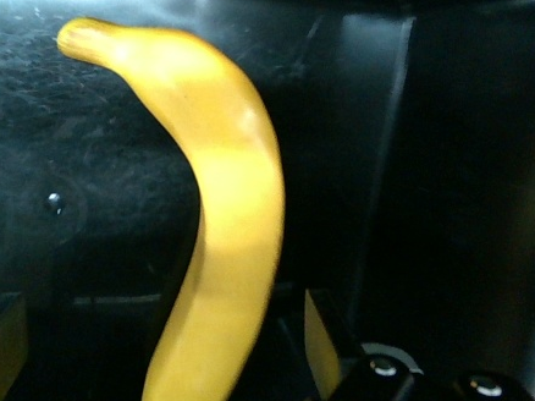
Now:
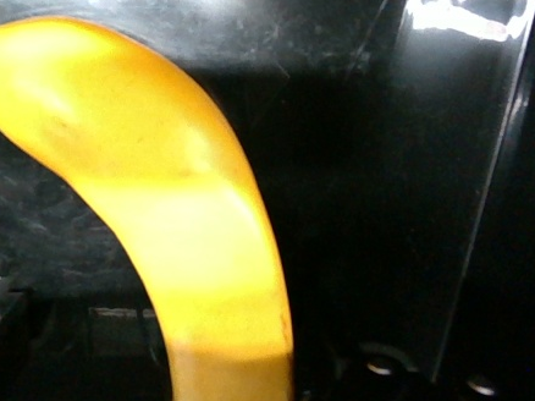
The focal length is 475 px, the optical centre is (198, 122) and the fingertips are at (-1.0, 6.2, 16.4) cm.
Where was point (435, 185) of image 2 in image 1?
[350, 148]
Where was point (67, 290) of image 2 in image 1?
[110, 230]
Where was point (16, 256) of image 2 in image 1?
[77, 208]
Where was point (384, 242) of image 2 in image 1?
[319, 187]
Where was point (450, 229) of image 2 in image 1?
[360, 176]
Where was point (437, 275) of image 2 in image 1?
[355, 207]
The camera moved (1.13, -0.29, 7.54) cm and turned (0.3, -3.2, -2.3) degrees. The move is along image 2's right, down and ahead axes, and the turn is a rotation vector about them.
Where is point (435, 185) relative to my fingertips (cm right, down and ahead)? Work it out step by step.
Same point in image 1: (350, 148)
Lens distortion: small
Without the rotation = (350, 148) rotated by (-0.3, 3.2, 2.3) degrees = (379, 158)
Disparity in x = 379 - 435 = -56 px
Pixels from centre = 379 - 198 = 181 px
Depth = (focal length × move right - pixels from centre × move ahead) / disparity = (475 × 1.13 - 181 × 7.54) / (-56) = (536.75 - 1364.74) / (-56) = -827.99 / (-56) = 14.8 cm
Right of the camera = (x - centre x) × depth / focal length = (435 - 198) × 14.8 / 475 = 7.4 cm
Down from the camera = (y - centre y) × depth / focal length = (185 - 122) × 14.8 / 475 = 2.0 cm
Offset = (right, down, depth) - fingertips = (7.4, 2.0, 14.8) - (-1.0, 6.2, 16.4) = (8.4, -4.2, -1.6) cm
Would the fingertips close on that exact spot? no
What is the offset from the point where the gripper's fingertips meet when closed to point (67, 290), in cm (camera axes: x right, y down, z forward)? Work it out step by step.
Same point in image 1: (110, 230)
Lens distortion: small
Without the rotation = (110, 230) rotated by (-0.3, 3.2, 2.3) degrees = (133, 229)
Disparity in x = 133 - 67 = 66 px
Pixels from centre = 133 - 198 = -65 px
Depth = (focal length × move right - pixels from centre × move ahead) / disparity = (475 × 1.13 - (-65) × 7.54) / 66 = (536.75 - (-490.1)) / 66 = 1026.85 / 66 = 15.6 cm
Right of the camera = (x - centre x) × depth / focal length = (67 - 198) × 15.6 / 475 = -4.3 cm
Down from the camera = (y - centre y) × depth / focal length = (290 - 122) × 15.6 / 475 = 5.5 cm
Offset = (right, down, depth) - fingertips = (-4.3, 5.5, 15.6) - (-1.0, 6.2, 16.4) = (-3.3, -0.7, -0.8) cm
Would the fingertips close on that exact spot? maybe
